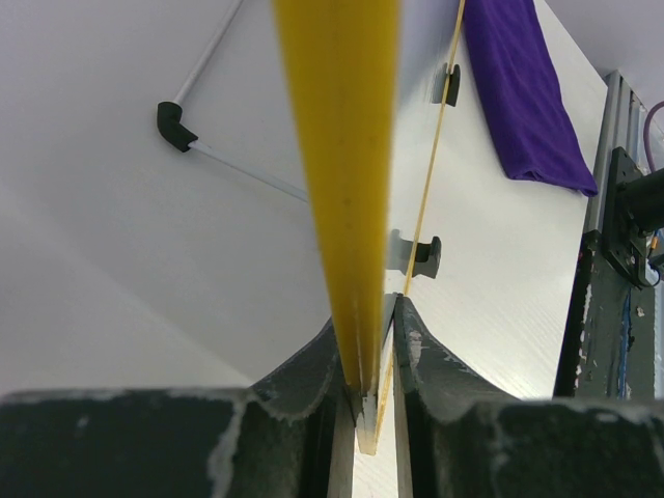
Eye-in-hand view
The estimated depth of the spot at pixel (641, 76) from the camera is 64 cm.
The estimated depth of the spot at pixel (167, 216) from the camera is 22 cm.
The vector from the spot at pixel (641, 76) to the spot at pixel (483, 175) has a length of 50 cm.
Along the camera's viewing axis, the spot at pixel (649, 253) is 48 cm out.
